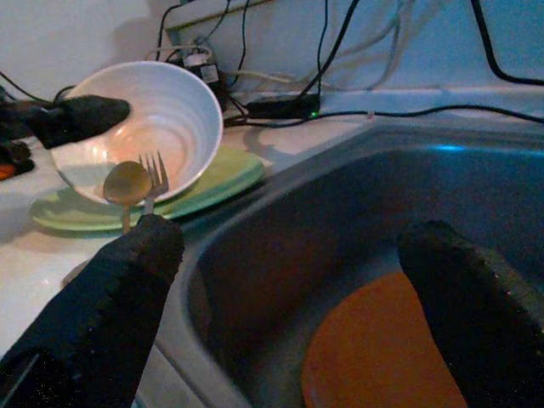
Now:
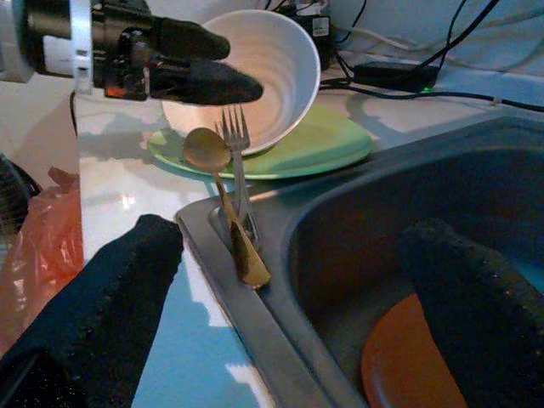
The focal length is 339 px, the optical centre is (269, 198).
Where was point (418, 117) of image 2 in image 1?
[308, 139]
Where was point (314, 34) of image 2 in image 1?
[205, 80]
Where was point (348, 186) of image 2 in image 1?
[247, 212]
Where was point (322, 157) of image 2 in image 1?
[219, 190]
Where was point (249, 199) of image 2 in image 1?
hidden
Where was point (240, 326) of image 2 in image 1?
hidden
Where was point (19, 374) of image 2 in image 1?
on the gripper
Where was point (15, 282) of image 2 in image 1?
out of view
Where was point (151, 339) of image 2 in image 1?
on the gripper
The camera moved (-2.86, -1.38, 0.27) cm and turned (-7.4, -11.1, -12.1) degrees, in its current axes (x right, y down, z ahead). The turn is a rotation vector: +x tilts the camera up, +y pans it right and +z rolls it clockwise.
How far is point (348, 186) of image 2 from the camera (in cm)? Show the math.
Match in image 1: (247, 212)
Lens distortion: small
With the camera's turn undone = (247, 212) rotated by (7.4, 11.1, 12.1) degrees = (315, 170)
Shift in x = 315 - 348 = -33 px
Pixels from centre = 315 - 269 = 46 px
Depth = (focal length × move right - pixels from centre × move ahead) / shift = (339 × (-2.86) - 46 × 0.27) / (-33) = (-969.54 - 12.42) / (-33) = -981.96 / (-33) = 29.8 cm
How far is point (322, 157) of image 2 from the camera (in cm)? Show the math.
Match in image 1: (219, 190)
Lens distortion: small
With the camera's turn undone = (219, 190) rotated by (7.4, 11.1, 12.1) degrees = (292, 143)
Shift in x = 292 - 322 = -30 px
Pixels from centre = 292 - 269 = 23 px
Depth = (focal length × move right - pixels from centre × move ahead) / shift = (339 × (-2.86) - 23 × 0.27) / (-30) = (-969.54 - 6.21) / (-30) = -975.75 / (-30) = 32.5 cm
